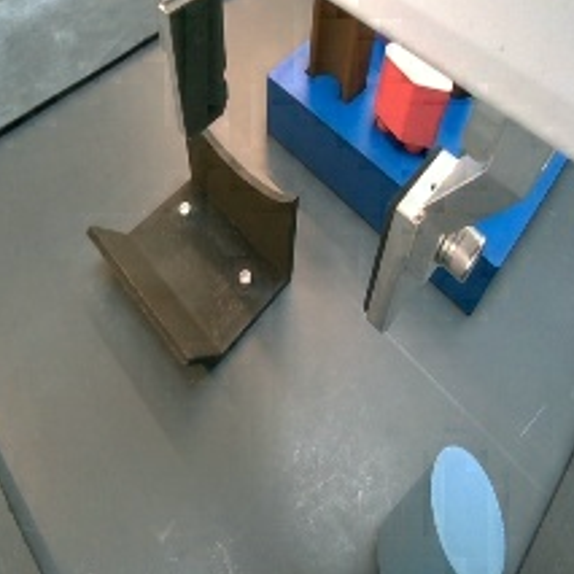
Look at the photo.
- estimated depth of pixel (4, 265) (centimeters): 34
- spatial distance pixel (4, 265) to pixel (14, 6) (centimeters): 21
- closest to lens, pixel (14, 6) or pixel (332, 413): pixel (332, 413)
- pixel (243, 507) observed depth (centimeters): 27
- estimated depth of pixel (319, 141) (centimeters): 37
- pixel (219, 181) depth (from camera) (centimeters): 34
- distance camera to pixel (276, 518) (centimeters): 27
- line length pixel (319, 141) to pixel (276, 518) (centimeters): 23
